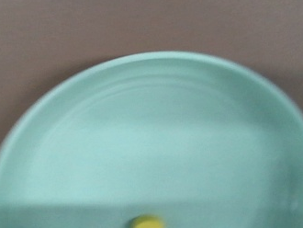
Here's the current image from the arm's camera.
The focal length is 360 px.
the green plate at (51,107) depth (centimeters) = 18
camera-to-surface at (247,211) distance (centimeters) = 23
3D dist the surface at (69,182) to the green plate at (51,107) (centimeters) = 5
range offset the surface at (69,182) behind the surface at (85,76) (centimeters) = 3
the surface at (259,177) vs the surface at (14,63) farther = surface at (259,177)
